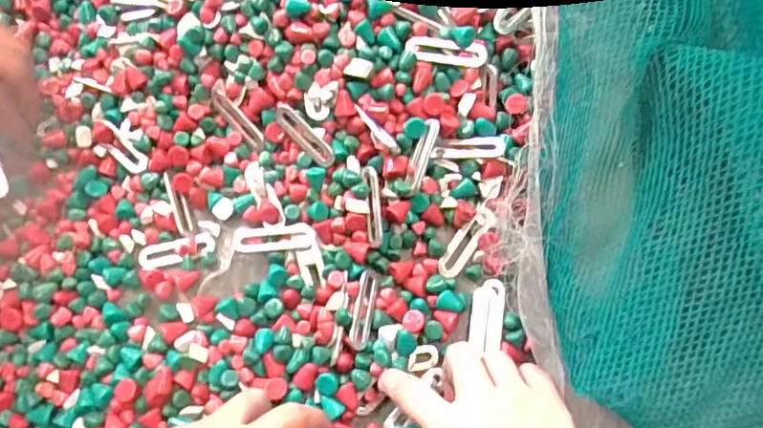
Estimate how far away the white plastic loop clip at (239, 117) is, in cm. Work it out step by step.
Opposite edges: (213, 87), (261, 150)
True size ≈ 5.8 cm
Size in the image = √((261 - 213)² + (150 - 87)²) = 79 px
Focal length ≈ 610 px
Depth = focal length · true size / size in the image = 610 · 5.8 / 79 = 44.8 cm
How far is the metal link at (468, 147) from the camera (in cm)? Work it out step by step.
Opposite edges: (432, 150), (506, 147)
True size ≈ 5.1 cm
Size in the image = √((506 - 432)² + (150 - 147)²) = 74 px
Depth = focal length · true size / size in the image = 610 · 5.1 / 74 = 42.0 cm
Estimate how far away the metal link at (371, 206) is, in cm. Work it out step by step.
Opposite edges: (370, 165), (376, 247)
True size ≈ 5.6 cm
Size in the image = √((376 - 370)² + (247 - 165)²) = 82 px
Depth = focal length · true size / size in the image = 610 · 5.6 / 82 = 41.7 cm
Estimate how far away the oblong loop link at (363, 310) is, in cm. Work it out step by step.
Opposite edges: (371, 269), (356, 350)
True size ≈ 5.5 cm
Size in the image = √((371 - 356)² + (350 - 269)²) = 82 px
Depth = focal length · true size / size in the image = 610 · 5.5 / 82 = 40.9 cm
